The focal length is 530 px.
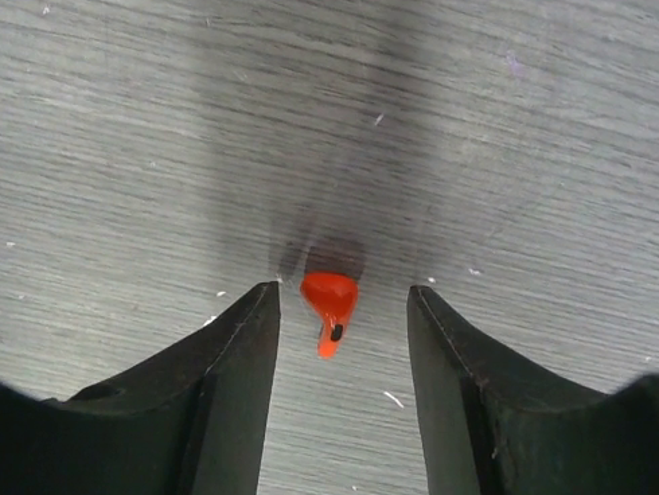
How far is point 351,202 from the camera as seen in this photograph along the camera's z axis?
0.466 ft

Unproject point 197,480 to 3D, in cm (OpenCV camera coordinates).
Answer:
(-1.7, 3.0, 7.0)

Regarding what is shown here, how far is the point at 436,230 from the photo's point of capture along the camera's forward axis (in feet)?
0.477

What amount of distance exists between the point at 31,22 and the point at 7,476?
0.381 ft

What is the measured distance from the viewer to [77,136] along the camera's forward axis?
13.6 centimetres

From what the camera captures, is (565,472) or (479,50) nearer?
(565,472)

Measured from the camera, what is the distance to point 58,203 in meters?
0.146

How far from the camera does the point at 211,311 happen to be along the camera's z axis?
0.164 meters

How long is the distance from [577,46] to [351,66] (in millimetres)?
52

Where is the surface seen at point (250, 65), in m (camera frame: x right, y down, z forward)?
(-0.018, -0.043, 0.124)

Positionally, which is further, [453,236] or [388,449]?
[388,449]

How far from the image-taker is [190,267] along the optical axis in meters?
0.156

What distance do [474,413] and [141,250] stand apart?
0.113 metres

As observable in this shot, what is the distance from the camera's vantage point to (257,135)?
0.133 m

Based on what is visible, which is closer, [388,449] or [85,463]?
[85,463]

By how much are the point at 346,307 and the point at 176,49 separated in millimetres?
81

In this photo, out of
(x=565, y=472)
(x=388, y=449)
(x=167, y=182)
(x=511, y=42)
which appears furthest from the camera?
(x=388, y=449)

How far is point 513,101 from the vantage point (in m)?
0.125

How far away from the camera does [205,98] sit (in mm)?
129

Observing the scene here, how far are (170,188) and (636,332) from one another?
147 mm

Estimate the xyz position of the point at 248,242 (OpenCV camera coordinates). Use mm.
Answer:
(-23, -1, 150)

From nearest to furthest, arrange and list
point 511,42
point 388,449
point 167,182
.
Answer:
1. point 511,42
2. point 167,182
3. point 388,449

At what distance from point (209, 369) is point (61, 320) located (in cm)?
10.5
